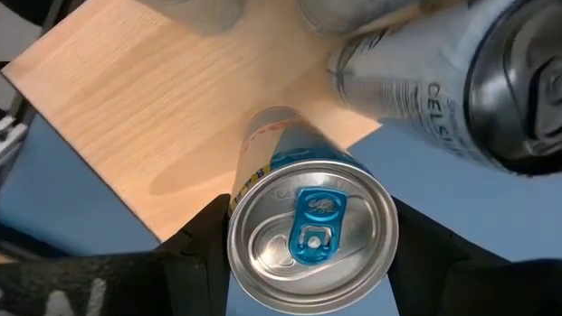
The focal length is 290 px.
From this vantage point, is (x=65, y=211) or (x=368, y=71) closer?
(x=368, y=71)

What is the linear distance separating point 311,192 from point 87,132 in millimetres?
229

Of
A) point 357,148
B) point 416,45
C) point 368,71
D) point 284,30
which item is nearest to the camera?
point 416,45

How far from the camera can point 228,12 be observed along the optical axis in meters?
0.215

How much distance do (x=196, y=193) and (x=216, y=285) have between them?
0.194m

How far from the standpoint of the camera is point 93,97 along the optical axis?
0.230 metres

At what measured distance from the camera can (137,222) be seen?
285 millimetres

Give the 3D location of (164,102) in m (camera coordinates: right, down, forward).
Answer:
(-0.093, -0.045, 0.234)

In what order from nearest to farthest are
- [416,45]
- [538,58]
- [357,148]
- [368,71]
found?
[538,58], [416,45], [368,71], [357,148]

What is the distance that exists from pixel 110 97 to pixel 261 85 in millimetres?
119

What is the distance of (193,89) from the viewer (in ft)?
0.760

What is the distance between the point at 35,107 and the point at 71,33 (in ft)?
0.217

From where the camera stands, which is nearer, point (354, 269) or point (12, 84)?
point (354, 269)

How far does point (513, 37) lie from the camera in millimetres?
73

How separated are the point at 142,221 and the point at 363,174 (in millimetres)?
238

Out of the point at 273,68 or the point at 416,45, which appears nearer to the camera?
the point at 416,45

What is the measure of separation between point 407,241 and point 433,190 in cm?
23.2

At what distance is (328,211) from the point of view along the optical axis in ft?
0.272

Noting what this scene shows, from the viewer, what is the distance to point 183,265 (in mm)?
58

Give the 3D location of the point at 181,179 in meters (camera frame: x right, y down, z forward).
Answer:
(-0.086, 0.018, 0.254)

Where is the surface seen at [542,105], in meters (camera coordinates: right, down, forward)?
(0.070, -0.014, 0.076)

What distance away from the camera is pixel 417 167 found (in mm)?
274

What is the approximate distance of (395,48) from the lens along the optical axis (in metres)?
0.118
